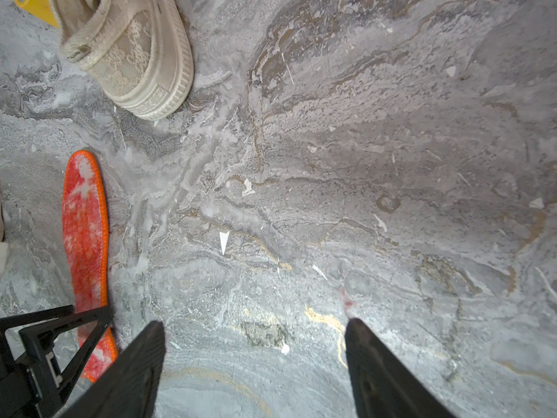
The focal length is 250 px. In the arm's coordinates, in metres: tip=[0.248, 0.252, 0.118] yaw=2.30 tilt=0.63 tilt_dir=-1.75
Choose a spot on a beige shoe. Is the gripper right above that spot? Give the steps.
Beige shoe: pixel (129, 39)
Going straight down, the gripper lands at: (315, 266)
Gap right in the picture ≈ -0.125 m
Gap up in the picture ≈ 0.157 m
Picture right, in the arm's axes = (cos(yaw), sin(yaw)) = (cos(2.30), sin(2.30)) = (-0.666, 0.746)
Picture up, in the arm's axes = (-sin(yaw), cos(yaw)) = (-0.746, -0.666)
Move = gap right × picture right + gap up × picture up = -0.125 × (-0.666, 0.746) + 0.157 × (-0.746, -0.666) = (-0.034, -0.198) m
Goal = tip + move = (0.248, 0.252) + (-0.034, -0.198) = (0.214, 0.054) m
Length of the move = √((-0.034)² + (-0.198)²) = 0.201 m
Lined up (within 0.02 m)? 0.201 ≥ 0.02, so no
